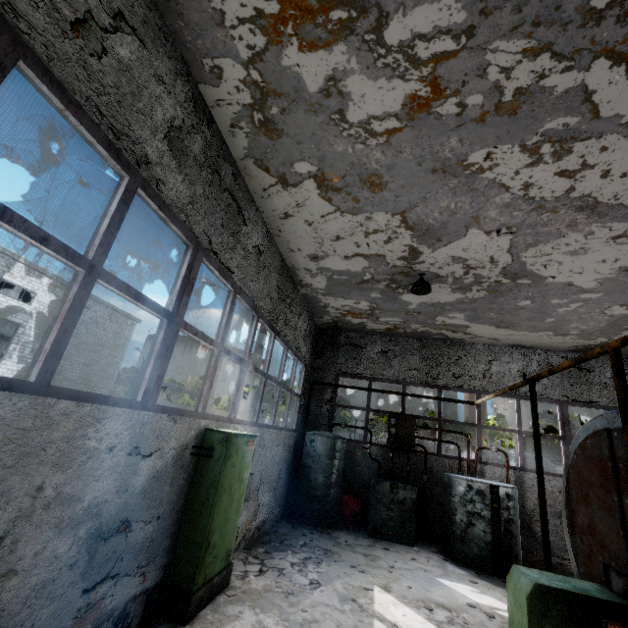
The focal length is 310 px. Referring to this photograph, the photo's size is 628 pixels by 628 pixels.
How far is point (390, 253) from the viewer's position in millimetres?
7469

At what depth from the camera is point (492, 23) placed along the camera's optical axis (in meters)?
3.27

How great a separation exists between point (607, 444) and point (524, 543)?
23.7 feet

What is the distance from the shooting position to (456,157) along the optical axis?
15.7 feet

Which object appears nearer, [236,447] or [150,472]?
[150,472]

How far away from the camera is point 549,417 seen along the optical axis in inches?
1420

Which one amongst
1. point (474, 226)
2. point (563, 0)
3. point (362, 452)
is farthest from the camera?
point (362, 452)

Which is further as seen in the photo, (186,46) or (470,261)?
(470,261)

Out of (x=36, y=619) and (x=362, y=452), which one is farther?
(x=362, y=452)

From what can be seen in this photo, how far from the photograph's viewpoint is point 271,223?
7.09 m

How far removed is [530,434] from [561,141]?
10026 mm

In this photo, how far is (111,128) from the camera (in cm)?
313

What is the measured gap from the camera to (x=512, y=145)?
4480 millimetres

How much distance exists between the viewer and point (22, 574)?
2.64m

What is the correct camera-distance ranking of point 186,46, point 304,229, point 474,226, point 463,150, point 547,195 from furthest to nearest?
point 304,229 > point 474,226 > point 547,195 > point 463,150 > point 186,46

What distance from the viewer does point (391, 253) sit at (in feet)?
24.5

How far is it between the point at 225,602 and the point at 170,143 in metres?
6.77

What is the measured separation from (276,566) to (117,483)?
4583 millimetres

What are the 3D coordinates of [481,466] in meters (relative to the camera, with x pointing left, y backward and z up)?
(-5.68, -10.66, -5.18)

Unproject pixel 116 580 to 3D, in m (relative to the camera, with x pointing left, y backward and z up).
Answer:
(2.30, -3.65, -3.10)

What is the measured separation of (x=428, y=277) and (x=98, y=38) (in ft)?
24.4

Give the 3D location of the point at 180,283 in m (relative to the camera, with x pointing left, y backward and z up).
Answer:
(1.89, -4.43, 0.44)

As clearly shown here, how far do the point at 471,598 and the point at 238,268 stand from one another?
8346mm
